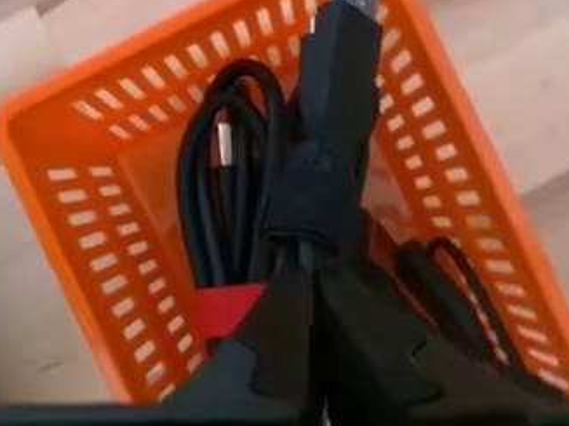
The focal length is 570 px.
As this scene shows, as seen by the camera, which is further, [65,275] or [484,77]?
[484,77]

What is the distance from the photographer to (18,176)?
5.64 inches

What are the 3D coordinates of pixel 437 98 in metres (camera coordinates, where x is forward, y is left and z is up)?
(0.150, -0.040, 0.030)

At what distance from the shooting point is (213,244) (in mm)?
164

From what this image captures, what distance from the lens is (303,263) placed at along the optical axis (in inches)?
4.25

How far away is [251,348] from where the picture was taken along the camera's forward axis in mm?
72

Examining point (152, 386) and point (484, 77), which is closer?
point (152, 386)

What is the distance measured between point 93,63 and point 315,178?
0.071 meters

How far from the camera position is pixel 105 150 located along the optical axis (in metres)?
0.183

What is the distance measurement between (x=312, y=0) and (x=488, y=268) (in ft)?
0.302

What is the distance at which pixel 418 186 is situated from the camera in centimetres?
18.4

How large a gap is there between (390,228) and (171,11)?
110 mm

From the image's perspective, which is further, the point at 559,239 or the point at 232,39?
the point at 559,239

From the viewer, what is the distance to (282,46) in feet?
0.562

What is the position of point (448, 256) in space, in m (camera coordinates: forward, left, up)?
(0.180, -0.051, -0.014)

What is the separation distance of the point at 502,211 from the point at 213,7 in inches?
3.59

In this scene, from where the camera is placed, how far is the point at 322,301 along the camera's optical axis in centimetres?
9.0

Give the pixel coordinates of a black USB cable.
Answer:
(324,106)
